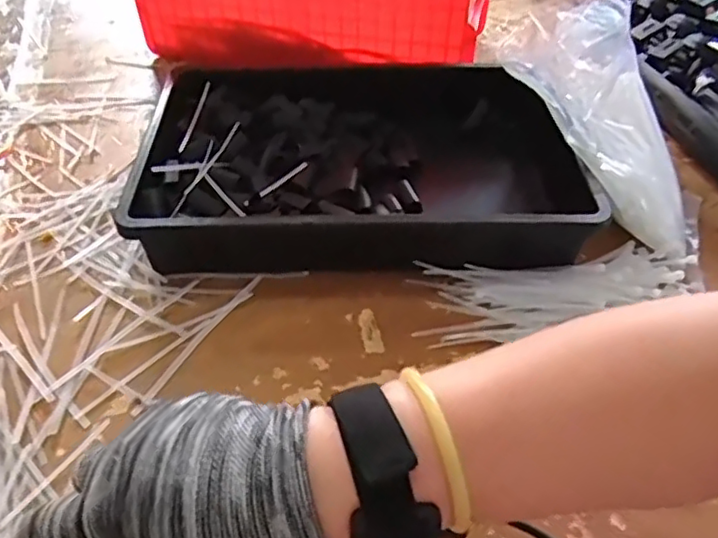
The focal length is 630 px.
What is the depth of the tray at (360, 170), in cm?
57.0
